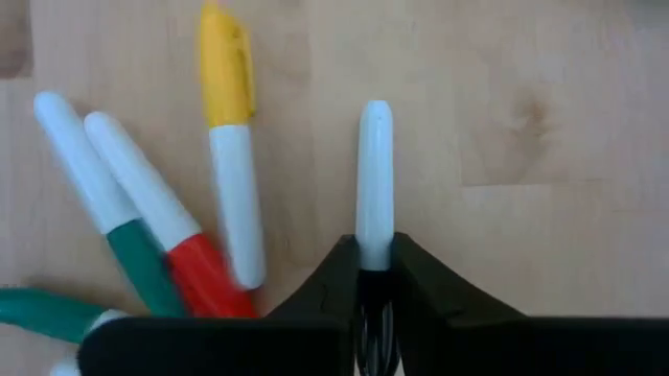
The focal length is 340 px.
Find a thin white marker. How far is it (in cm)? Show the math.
Location: (373, 183)
Opposite edges: (374, 100), (374, 271)
Apparent span = 271 − 100 = 171 px
Real span ≈ 5.0 cm
Distance = focal length × real span / apparent span = 340 × 5.0 / 171 = 9.9 cm
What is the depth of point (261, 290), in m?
0.103
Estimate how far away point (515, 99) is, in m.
0.106
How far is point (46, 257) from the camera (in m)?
0.101
